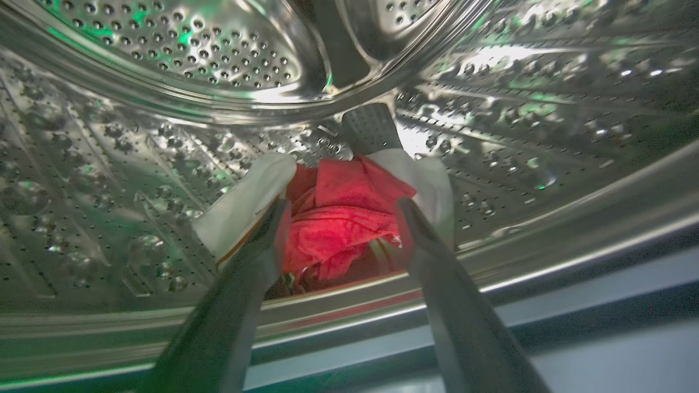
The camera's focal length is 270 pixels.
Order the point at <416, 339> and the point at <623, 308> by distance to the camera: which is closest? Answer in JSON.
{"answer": "point at <623, 308>"}
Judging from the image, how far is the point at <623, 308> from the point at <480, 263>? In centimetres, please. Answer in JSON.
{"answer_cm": 6.3}
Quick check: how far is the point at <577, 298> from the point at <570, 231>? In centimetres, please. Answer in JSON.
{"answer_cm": 3.3}
